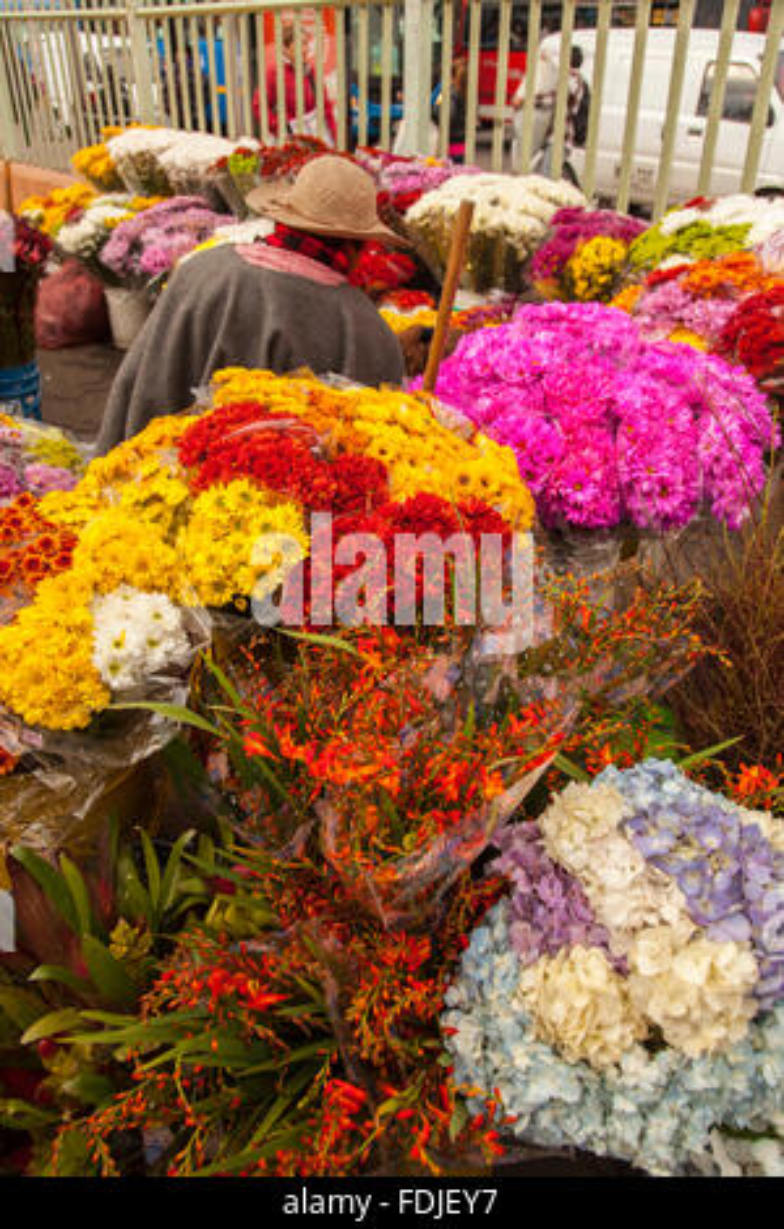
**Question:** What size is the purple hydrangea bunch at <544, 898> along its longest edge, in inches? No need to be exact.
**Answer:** 7 inches

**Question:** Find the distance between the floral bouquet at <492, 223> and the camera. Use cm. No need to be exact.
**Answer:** 275 centimetres

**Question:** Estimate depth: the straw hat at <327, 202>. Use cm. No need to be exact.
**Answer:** 182 centimetres

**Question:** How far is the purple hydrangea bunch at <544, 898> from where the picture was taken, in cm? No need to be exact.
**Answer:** 110 centimetres

